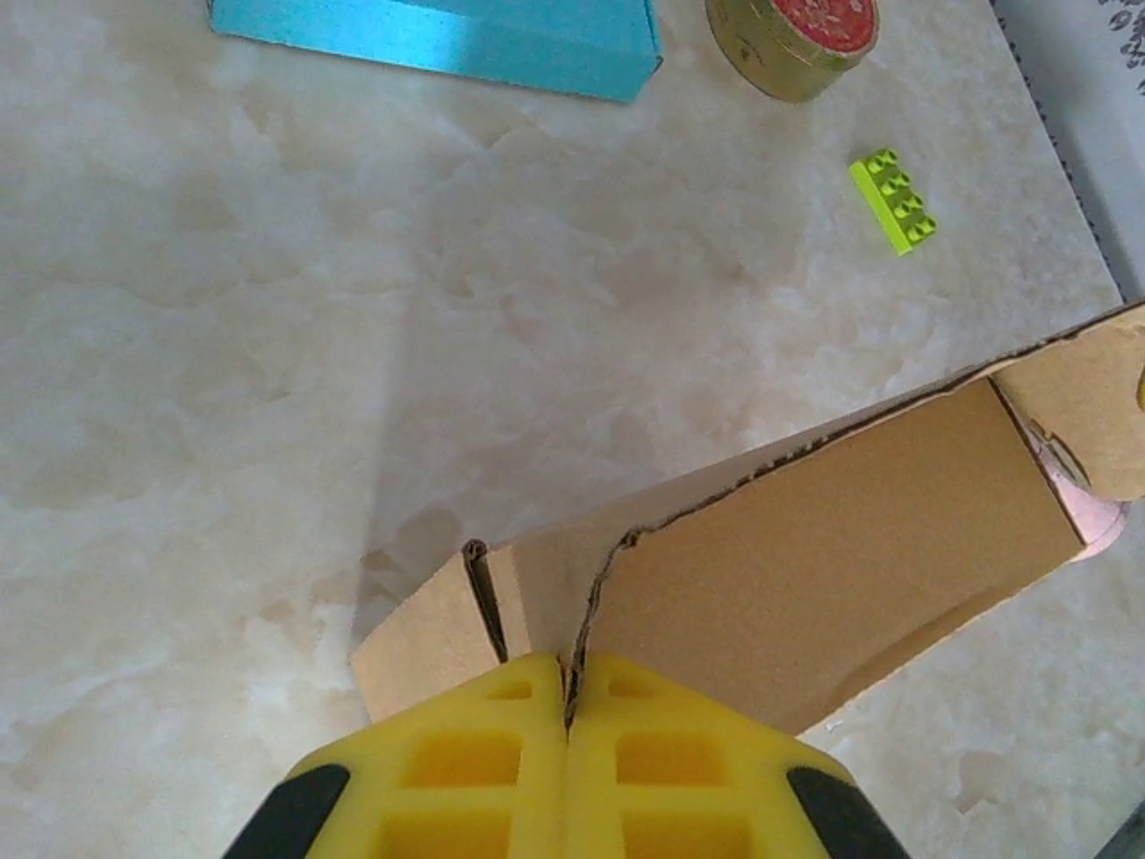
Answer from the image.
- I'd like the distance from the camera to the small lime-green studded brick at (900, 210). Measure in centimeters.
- 42.3 centimeters.
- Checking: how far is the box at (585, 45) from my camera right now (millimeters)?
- 319 millimeters.
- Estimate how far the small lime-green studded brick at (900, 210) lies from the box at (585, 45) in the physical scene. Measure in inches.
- 8.8 inches.
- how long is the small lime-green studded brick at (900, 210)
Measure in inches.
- 2.4 inches.
